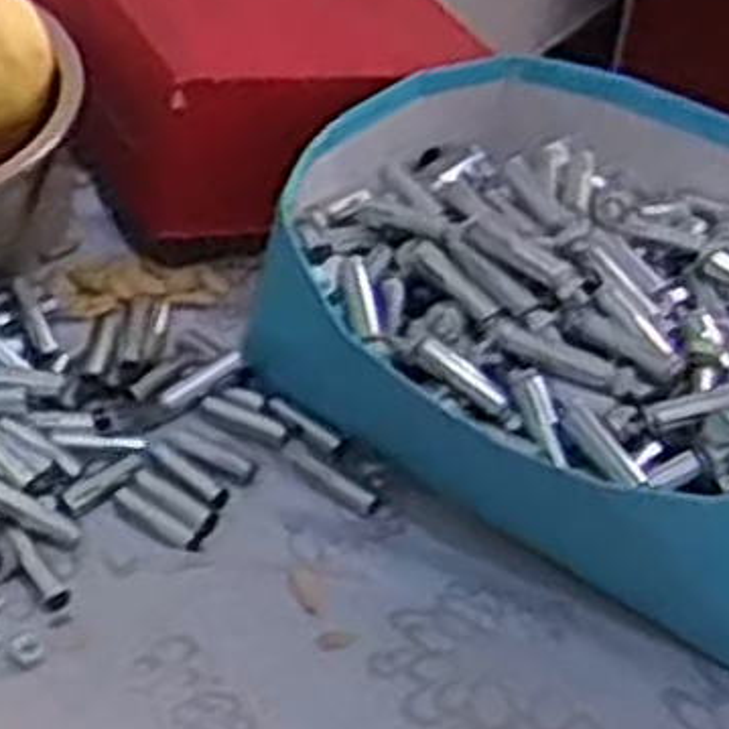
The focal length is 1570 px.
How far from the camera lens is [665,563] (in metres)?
0.564

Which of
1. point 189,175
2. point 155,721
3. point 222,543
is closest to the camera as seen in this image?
point 155,721

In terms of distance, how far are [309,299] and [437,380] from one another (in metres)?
0.061

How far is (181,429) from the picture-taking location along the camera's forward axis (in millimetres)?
660

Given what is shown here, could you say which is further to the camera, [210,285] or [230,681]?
[210,285]

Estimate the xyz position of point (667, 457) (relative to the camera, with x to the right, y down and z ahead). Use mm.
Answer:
(111, 34, 575)

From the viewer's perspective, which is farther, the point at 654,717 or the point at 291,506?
the point at 291,506

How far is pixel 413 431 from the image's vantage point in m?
0.600

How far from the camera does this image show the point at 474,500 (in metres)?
0.615

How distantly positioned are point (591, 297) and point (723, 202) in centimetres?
16.0

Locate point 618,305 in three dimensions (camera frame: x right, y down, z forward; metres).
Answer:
(0.099, -0.023, 0.616)

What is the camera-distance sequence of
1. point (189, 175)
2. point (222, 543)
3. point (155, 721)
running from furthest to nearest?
point (189, 175) → point (222, 543) → point (155, 721)

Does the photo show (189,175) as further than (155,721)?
Yes

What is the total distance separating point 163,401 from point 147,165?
13.5cm

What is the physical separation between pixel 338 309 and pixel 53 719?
0.188 m

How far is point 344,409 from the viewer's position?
2.128 ft

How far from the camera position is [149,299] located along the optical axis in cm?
72.7

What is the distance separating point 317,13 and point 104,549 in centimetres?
32.8

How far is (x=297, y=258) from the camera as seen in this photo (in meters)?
0.617

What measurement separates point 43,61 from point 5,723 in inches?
12.24

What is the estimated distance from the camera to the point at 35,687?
0.553m

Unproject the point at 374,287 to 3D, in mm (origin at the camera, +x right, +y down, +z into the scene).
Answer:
(4, -31, 647)

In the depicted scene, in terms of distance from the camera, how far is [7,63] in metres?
0.692
